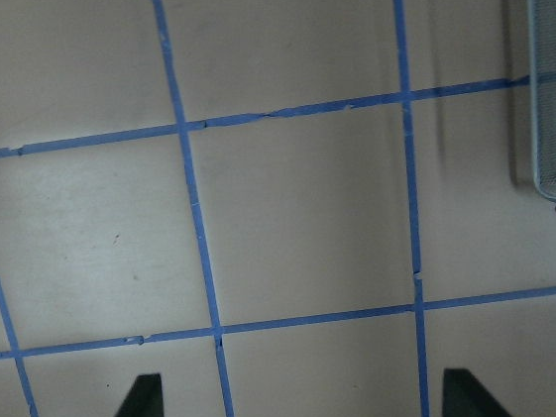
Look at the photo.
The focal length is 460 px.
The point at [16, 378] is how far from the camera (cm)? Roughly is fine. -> about 56 cm
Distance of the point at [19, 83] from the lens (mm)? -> about 476 mm
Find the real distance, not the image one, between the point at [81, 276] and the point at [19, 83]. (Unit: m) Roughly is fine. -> about 0.22 m
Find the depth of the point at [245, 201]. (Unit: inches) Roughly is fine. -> about 20 in
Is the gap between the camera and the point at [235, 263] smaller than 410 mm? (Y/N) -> N
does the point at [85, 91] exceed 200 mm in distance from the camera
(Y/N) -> Y
